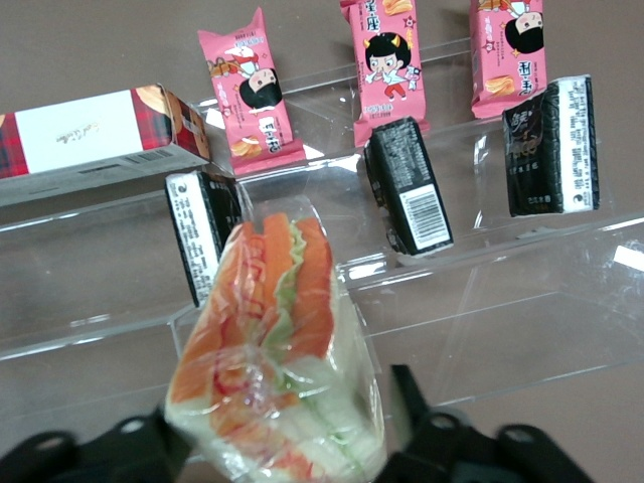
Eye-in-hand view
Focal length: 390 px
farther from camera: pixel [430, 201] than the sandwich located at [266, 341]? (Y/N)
Y.
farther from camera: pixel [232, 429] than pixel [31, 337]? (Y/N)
N.
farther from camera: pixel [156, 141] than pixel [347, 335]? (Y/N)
Y.
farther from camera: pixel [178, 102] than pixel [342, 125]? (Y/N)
N.
